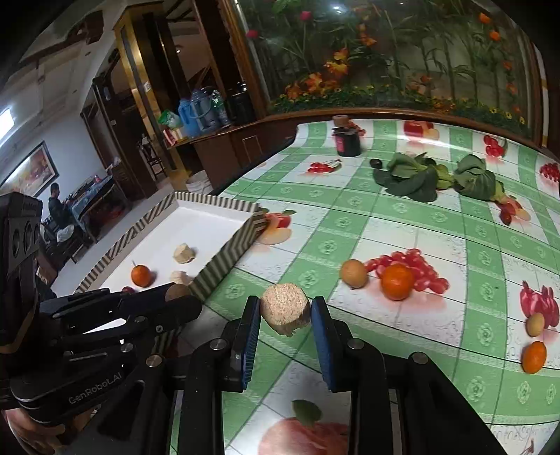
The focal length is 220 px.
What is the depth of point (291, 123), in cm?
120.4
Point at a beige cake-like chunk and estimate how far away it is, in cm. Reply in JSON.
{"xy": [284, 305], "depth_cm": 11.5}
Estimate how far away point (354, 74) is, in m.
0.867
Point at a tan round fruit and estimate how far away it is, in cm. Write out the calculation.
Location: (352, 272)
Endpoints: (346, 283), (362, 262)
Size in pixels = sqrt((362 - 346)^2 + (283 - 262)^2) = 26 px
Physical size: about 2.4 cm
Depth = focal length * physical size / size in pixels = 220 * 2.4 / 26 = 20.3 cm
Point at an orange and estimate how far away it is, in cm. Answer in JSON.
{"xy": [397, 278], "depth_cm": 16.7}
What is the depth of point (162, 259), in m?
0.300
